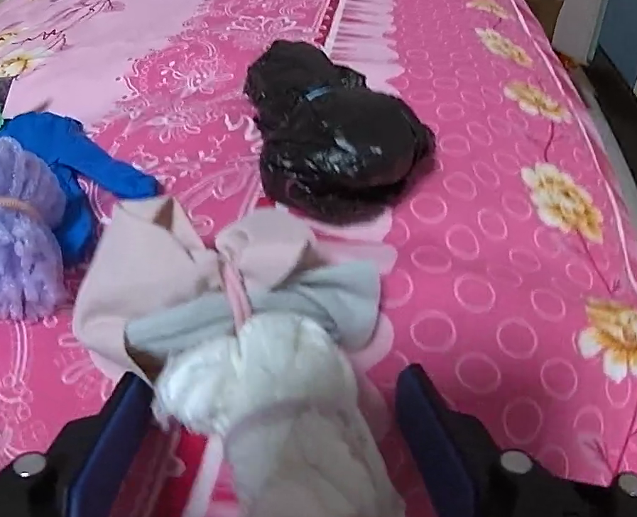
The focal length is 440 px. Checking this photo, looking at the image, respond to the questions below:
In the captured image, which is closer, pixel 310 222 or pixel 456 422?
pixel 456 422

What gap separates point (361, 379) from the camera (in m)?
0.127

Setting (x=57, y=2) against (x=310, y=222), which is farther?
(x=57, y=2)

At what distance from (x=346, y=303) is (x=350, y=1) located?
0.322m

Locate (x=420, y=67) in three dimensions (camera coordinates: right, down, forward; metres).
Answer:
(0.068, -0.122, 0.256)

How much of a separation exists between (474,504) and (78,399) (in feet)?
0.383

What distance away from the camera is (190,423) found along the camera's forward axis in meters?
0.097

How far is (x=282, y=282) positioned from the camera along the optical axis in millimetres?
119

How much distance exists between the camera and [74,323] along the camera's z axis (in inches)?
4.16

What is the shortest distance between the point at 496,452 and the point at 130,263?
9.9cm

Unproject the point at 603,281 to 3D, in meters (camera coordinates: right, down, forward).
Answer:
(0.129, 0.009, 0.166)

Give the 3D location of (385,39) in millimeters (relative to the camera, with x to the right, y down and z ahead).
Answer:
(52, -158, 285)

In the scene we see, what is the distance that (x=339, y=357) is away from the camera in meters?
0.106

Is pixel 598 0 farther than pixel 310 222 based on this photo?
Yes

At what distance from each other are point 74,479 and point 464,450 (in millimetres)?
76

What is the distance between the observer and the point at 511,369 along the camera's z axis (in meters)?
0.129

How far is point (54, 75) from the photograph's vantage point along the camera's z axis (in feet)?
0.922

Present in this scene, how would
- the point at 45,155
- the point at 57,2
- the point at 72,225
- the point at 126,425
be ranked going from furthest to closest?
the point at 57,2 → the point at 45,155 → the point at 72,225 → the point at 126,425

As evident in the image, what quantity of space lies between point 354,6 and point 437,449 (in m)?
0.356

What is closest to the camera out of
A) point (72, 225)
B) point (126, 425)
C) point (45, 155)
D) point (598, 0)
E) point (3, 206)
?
point (126, 425)

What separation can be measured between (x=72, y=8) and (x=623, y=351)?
0.609 meters

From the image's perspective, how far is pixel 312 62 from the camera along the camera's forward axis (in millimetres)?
198

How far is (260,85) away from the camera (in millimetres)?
205
